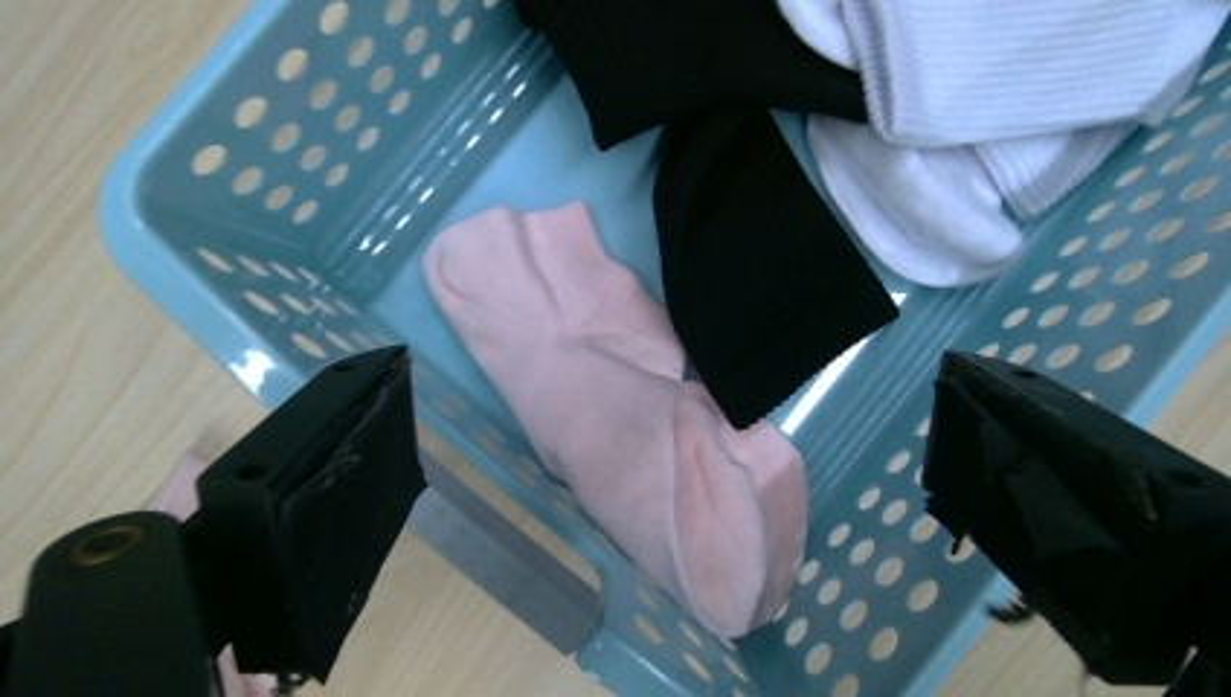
How long is the pink sock at pixel (625,416) at its longest point?
A. 16cm
B. 4cm
C. 8cm
A. 16cm
open gripper how much for the pink sock at pixel (625,416)?
A. 3cm
B. 5cm
B. 5cm
In terms of depth, which comes first from the camera: the pink sock at pixel (625,416) or the black sock at pixel (762,268)?
A. the pink sock
B. the black sock
A. the pink sock
